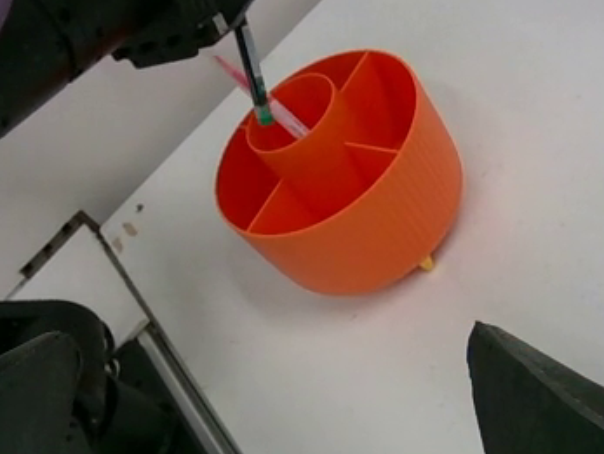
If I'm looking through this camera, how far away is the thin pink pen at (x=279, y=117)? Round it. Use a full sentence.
From where the picture was taken, the thin pink pen at (x=279, y=117) is about 41 cm away.

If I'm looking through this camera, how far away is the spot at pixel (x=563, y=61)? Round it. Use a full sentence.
From where the picture was taken, the spot at pixel (x=563, y=61) is about 48 cm away.

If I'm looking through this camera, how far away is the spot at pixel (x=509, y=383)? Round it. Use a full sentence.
From where the picture was taken, the spot at pixel (x=509, y=383) is about 12 cm away.

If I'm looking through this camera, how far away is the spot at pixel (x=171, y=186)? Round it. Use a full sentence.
From where the picture was taken, the spot at pixel (x=171, y=186) is about 67 cm away.

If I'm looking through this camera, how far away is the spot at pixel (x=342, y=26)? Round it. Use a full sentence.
From where the picture was taken, the spot at pixel (x=342, y=26) is about 66 cm away.

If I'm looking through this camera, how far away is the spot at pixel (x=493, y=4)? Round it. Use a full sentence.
From where the picture was taken, the spot at pixel (x=493, y=4) is about 56 cm away.

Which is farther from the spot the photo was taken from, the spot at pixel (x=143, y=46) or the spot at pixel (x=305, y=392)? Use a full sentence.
Looking at the spot at pixel (x=143, y=46) and the spot at pixel (x=305, y=392), the one further back is the spot at pixel (x=305, y=392).

